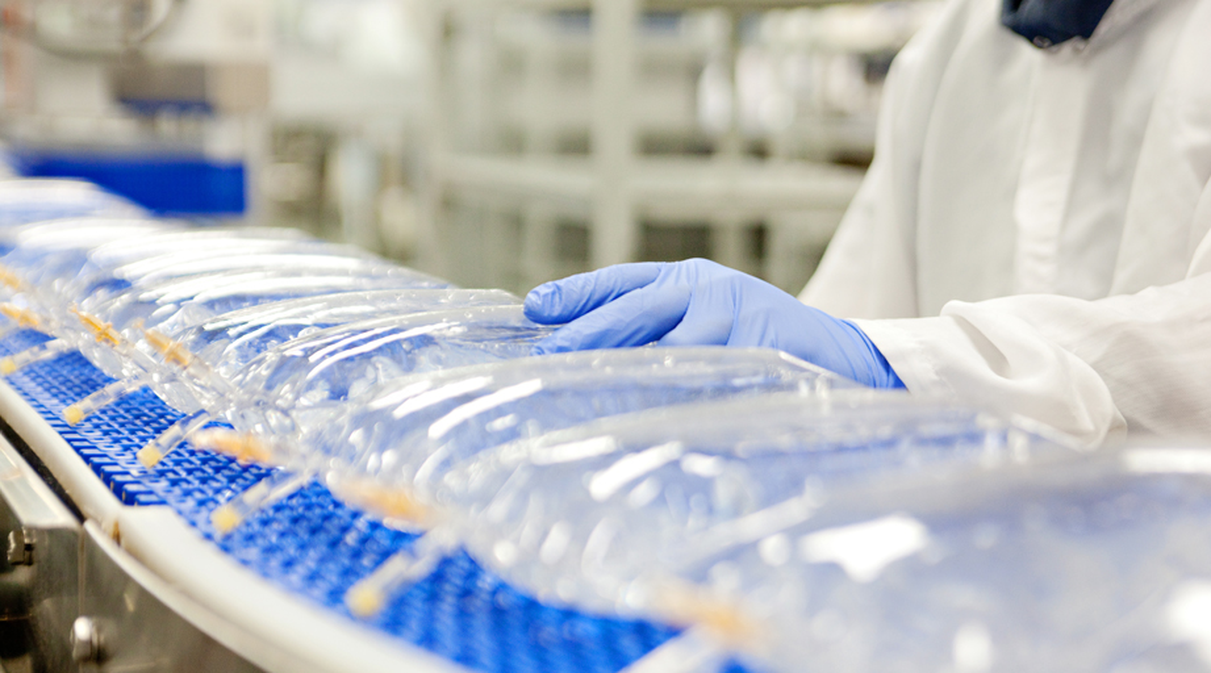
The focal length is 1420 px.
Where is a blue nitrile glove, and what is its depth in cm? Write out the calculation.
Position in the image: (697, 317)
Opposite edges: (526, 296), (881, 354)
Apparent size = √((881 − 526)² + (354 − 296)²) = 360 px
True size ≈ 18.9 cm
Distance from the camera = focal length × true size ÷ apparent size = 1420 × 18.9 ÷ 360 = 74.5 cm
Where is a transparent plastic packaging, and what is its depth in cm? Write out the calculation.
Position in the image: (676, 484)
Opposite edges: (360, 589), (1060, 442)
Apparent size = √((1060 − 360)² + (589 − 442)²) = 715 px
True size ≈ 25.3 cm
Distance from the camera = focal length × true size ÷ apparent size = 1420 × 25.3 ÷ 715 = 50.2 cm
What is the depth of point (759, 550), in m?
0.46
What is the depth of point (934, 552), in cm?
45.5
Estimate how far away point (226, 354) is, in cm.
66.1
